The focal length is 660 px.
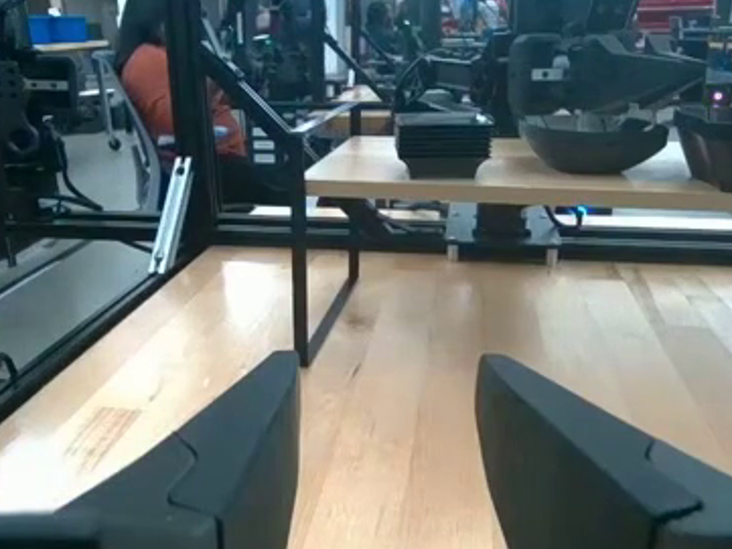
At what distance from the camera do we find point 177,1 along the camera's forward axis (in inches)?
27.74

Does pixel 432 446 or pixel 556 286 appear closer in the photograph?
pixel 432 446

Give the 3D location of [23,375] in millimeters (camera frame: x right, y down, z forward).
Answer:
(-262, 78, 488)

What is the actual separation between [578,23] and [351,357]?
34.2cm

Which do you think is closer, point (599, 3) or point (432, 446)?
point (432, 446)

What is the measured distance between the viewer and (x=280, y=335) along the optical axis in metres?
0.561

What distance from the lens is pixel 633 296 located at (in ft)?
2.092

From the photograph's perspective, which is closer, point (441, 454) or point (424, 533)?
point (424, 533)

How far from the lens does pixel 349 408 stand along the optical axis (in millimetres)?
454

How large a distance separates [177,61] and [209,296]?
0.280 meters

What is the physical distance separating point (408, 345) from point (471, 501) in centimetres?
19.3

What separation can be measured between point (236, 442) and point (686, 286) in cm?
67.7

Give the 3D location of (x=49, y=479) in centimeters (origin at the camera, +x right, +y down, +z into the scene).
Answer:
(-18.8, 12.1, 37.7)

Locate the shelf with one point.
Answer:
(633, 177)

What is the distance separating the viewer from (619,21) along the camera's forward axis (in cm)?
57.6

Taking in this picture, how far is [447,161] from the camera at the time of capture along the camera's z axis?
46.1 cm

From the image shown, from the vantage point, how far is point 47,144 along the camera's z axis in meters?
0.816

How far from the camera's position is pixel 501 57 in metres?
0.678
